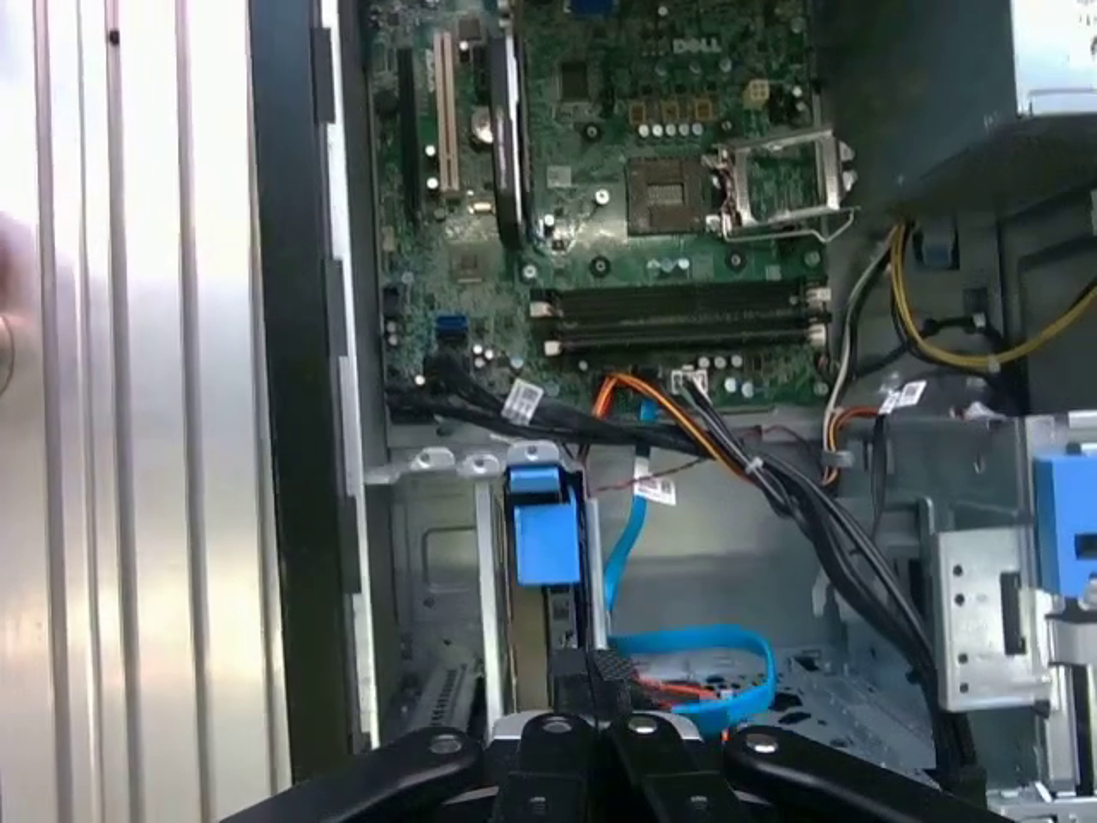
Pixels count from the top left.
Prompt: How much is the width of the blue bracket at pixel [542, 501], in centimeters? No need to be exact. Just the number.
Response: 2

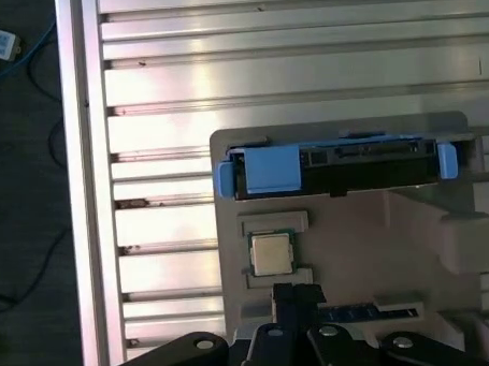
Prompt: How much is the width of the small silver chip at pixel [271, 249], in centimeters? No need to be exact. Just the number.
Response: 3

